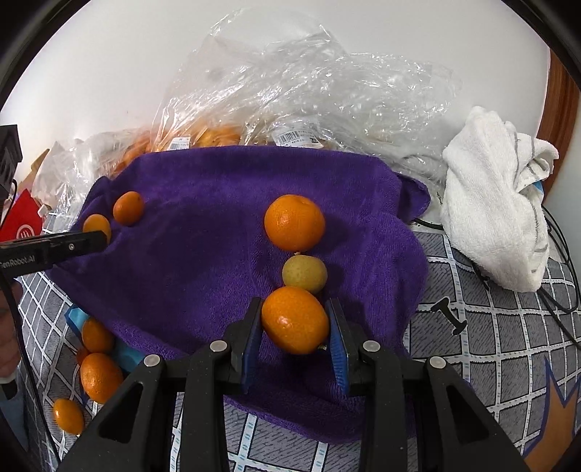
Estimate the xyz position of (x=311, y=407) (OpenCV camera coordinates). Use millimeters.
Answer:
(7, 67, 76)

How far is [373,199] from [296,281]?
0.298 ft

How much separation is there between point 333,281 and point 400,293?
1.97 inches

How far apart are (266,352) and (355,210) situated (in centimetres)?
13.5

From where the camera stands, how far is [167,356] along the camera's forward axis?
0.300ft

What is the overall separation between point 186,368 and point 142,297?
118 mm

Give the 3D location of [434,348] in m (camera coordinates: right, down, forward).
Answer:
(0.089, 0.064, 0.111)

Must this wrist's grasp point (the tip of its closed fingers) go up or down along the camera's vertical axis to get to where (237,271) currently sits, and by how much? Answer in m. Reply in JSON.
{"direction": "up", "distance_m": 0.019}

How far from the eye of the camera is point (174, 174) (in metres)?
0.24

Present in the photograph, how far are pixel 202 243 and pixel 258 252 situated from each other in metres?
0.05

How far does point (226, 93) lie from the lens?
26.3 cm

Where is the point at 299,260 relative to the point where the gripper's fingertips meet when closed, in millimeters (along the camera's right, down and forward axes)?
(2, -29, 6)

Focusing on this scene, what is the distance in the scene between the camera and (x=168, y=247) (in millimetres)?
179

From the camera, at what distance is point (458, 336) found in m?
0.11

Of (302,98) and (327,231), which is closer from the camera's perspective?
(327,231)

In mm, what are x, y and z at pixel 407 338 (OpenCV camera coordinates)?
(72, 59, 121)

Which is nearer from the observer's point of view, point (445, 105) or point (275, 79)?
point (445, 105)

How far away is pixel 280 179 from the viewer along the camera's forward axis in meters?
0.22

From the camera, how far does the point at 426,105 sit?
0.669 ft

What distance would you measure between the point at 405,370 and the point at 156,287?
0.579ft

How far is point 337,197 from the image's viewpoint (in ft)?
0.65

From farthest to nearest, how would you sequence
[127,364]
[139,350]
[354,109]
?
[354,109] > [127,364] > [139,350]

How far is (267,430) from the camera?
0.310 ft

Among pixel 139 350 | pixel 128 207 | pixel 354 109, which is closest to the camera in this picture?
pixel 139 350

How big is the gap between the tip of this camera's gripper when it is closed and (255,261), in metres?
0.05

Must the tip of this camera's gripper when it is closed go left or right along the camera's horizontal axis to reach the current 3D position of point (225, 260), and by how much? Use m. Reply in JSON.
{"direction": "left", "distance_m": 0.054}

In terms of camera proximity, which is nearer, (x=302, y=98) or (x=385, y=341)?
(x=385, y=341)
